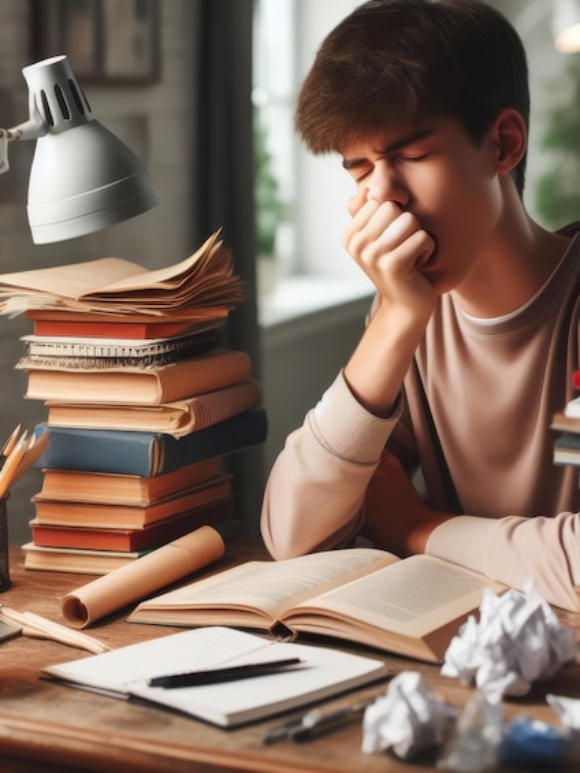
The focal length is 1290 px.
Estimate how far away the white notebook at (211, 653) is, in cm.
113.7
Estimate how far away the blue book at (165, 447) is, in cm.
154.6
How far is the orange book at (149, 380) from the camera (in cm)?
155.8
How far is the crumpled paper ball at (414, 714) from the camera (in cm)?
97.8
